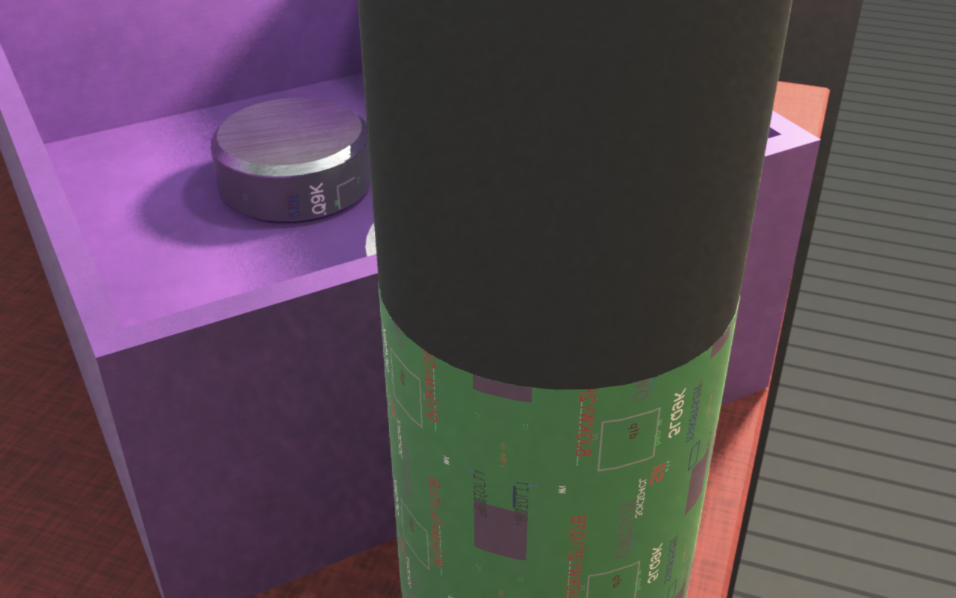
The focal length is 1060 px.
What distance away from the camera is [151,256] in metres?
0.536

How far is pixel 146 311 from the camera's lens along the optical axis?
19.68 inches

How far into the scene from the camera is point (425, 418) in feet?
0.821

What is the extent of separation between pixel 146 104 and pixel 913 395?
1386 mm

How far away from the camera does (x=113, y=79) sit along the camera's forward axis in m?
0.631

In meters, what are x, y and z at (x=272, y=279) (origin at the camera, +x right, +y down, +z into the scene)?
(-0.101, -0.010, 0.520)

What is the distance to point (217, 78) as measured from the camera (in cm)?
66.1

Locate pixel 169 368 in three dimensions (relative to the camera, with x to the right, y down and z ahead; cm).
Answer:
(-8.8, 2.0, 30.4)

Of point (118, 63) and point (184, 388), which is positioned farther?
point (118, 63)

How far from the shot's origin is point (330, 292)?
31.7cm

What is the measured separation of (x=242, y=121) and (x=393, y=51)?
0.398 m

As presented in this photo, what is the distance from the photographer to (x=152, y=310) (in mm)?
500

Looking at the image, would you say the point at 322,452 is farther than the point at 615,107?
Yes

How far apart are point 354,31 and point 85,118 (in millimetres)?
176

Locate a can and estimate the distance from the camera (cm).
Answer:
(291, 160), 54.3 cm

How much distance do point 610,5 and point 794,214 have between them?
246 millimetres

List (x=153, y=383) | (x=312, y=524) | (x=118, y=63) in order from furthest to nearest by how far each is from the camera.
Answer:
(x=118, y=63), (x=312, y=524), (x=153, y=383)

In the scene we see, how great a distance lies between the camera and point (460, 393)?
0.774ft
